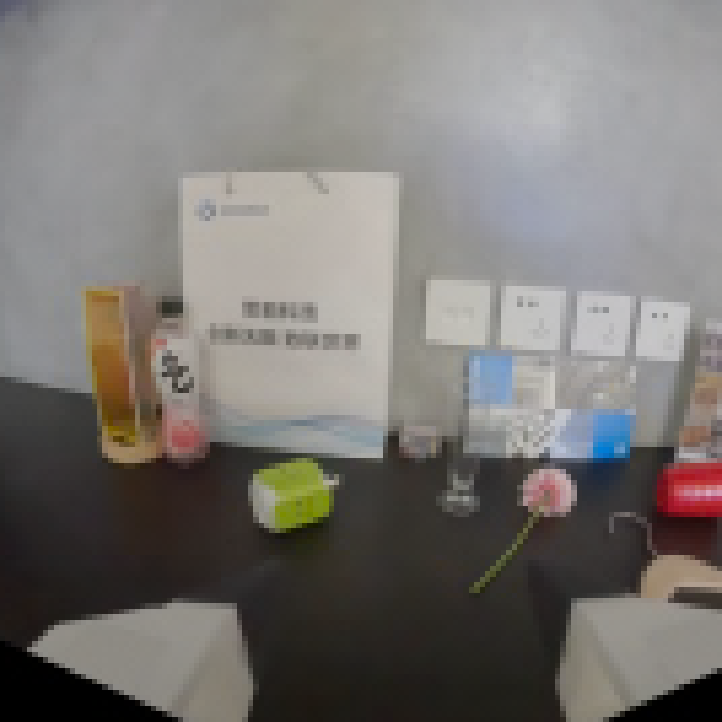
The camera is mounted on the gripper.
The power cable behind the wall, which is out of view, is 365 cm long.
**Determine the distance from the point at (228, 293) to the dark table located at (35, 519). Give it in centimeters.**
36.7

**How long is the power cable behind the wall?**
The power cable behind the wall is 365 cm long.

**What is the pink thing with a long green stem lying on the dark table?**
A flower

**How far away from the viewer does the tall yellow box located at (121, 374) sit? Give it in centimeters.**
54.5

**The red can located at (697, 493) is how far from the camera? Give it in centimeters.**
41.0

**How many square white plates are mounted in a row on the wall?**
There are four white plates on the wall.

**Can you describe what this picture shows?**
A dark table against a grey wall holds a white paper bag, a drink bottle, a green and white object, a flower, a small clear glass and other items, with two pale gripper fingers in the foreground.

